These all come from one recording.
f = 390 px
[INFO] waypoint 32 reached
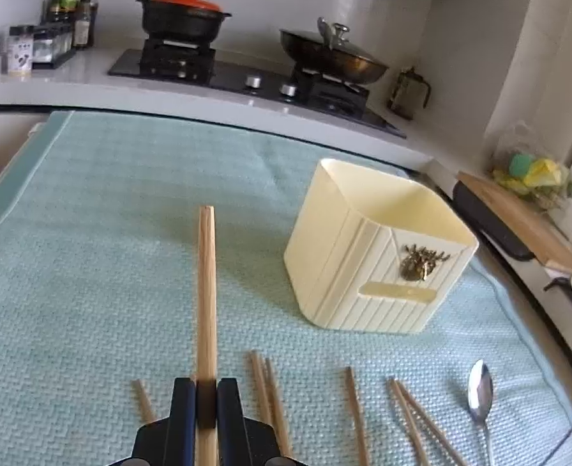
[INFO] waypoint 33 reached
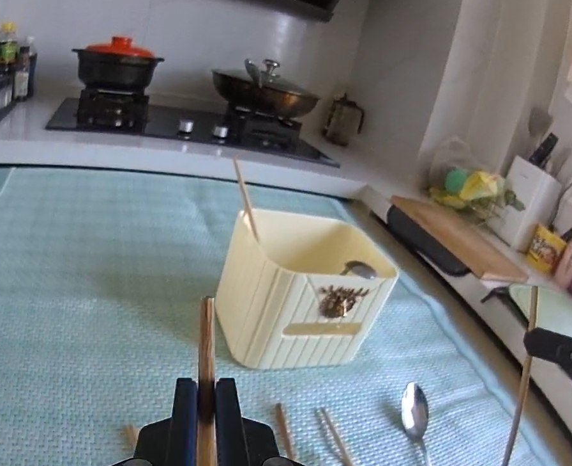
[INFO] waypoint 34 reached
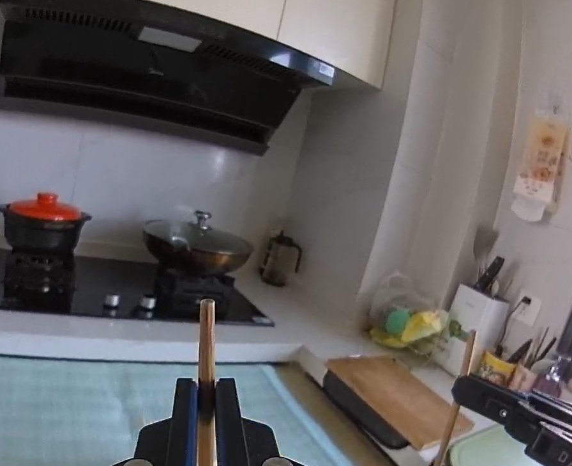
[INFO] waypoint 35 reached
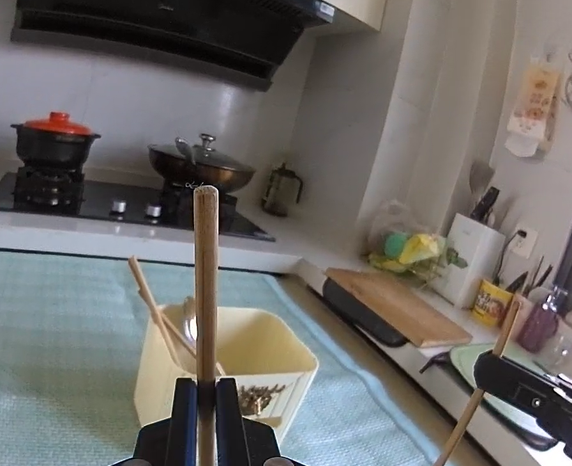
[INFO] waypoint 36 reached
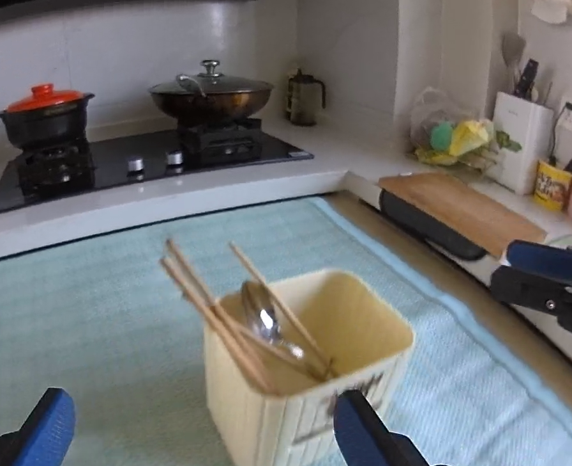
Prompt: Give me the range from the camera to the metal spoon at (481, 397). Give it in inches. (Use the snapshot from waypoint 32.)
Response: 14 inches

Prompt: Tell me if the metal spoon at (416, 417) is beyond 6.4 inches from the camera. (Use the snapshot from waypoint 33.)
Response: yep

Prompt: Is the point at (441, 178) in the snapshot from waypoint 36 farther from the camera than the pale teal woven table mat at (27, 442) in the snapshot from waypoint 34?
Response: yep

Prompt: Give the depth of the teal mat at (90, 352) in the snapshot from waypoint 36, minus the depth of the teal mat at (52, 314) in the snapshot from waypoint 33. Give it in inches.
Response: 3 inches

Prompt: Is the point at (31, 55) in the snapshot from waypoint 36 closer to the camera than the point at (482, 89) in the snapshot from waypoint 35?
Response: yep

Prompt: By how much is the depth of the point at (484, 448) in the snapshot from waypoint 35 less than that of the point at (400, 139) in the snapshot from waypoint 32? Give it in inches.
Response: 18 inches

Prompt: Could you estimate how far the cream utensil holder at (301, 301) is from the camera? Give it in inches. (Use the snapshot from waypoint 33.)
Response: 14 inches

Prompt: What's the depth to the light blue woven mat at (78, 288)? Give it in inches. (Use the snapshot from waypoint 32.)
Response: 13 inches

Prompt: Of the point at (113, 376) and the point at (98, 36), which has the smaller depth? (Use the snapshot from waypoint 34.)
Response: the point at (113, 376)

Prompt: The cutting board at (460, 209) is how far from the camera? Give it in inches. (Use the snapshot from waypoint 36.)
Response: 28 inches

